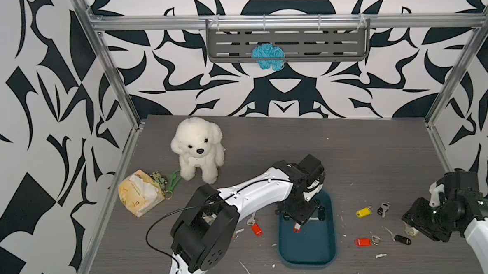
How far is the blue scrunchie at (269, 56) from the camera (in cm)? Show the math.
True size ≈ 9.6 cm
Edge pixels: (253, 56), (285, 56)
Size in the image = 285 − 253 = 32 px
Focal length ≈ 310 px
Distance = focal length × true size ÷ size in the image = 310 × 9.6 ÷ 32 = 93.0 cm
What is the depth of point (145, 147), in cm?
119.5
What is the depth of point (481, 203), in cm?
56.7
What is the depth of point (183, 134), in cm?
93.4
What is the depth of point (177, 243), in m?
0.554
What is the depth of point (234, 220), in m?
0.515
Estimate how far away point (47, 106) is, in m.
0.789
